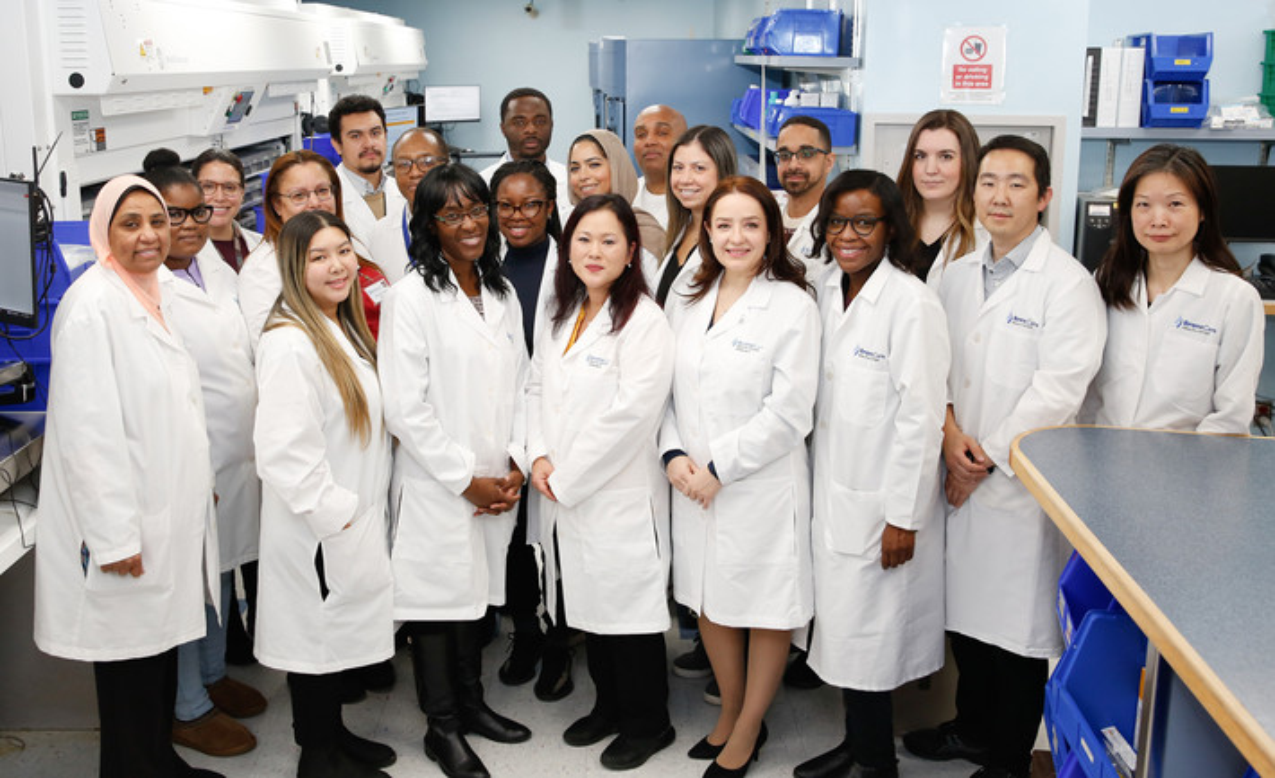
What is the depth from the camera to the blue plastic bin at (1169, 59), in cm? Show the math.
Edges: (1127, 44), (1213, 43)
Real span parallel to the image plane: about 35.2 cm
Span in pixels = sqrt((1213 - 1127)^2 + (44 - 43)^2) = 86 px
Focal length: about 1050 px
Distance = focal length * real span / span in pixels = 1050 * 35.2 / 86 = 429.8 cm
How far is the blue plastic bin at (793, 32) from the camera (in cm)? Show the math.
Edges: (748, 31), (841, 33)
Real span parallel to the image plane: about 35.2 cm
Span in pixels = sqrt((841 - 748)^2 + (33 - 31)^2) = 93 px
Distance = focal length * real span / span in pixels = 1050 * 35.2 / 93 = 397.4 cm
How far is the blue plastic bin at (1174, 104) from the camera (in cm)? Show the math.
Edges: (1141, 104), (1209, 104)
Real span parallel to the image plane: about 27.9 cm
Span in pixels = 1209 - 1141 = 68 px
Distance = focal length * real span / span in pixels = 1050 * 27.9 / 68 = 430.8 cm
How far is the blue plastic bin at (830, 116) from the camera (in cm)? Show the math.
Edges: (767, 123), (857, 129)
Real span parallel to the image plane: about 31.2 cm
Span in pixels = sqrt((857 - 767)^2 + (129 - 123)^2) = 90 px
Distance = focal length * real span / span in pixels = 1050 * 31.2 / 90 = 364.0 cm
